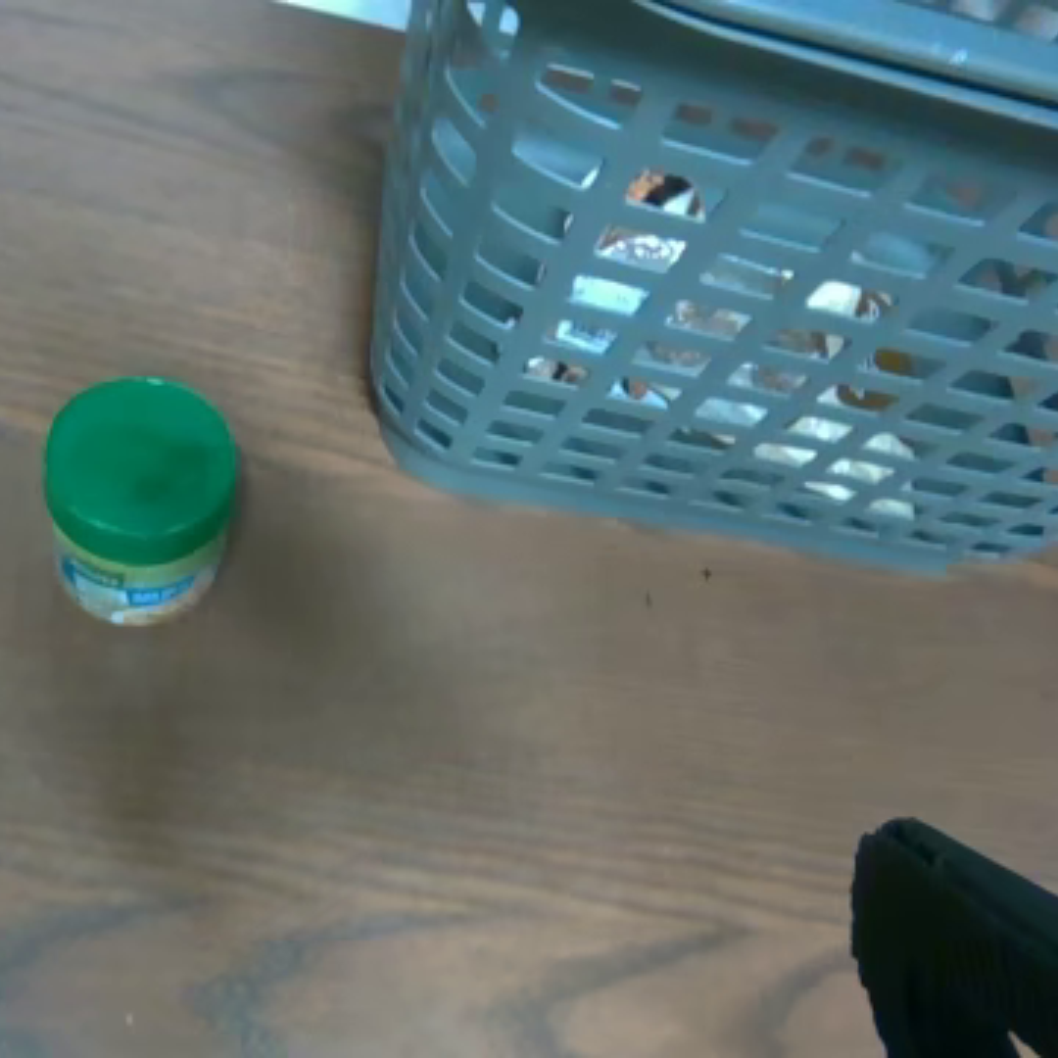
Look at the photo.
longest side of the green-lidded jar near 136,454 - 4 in
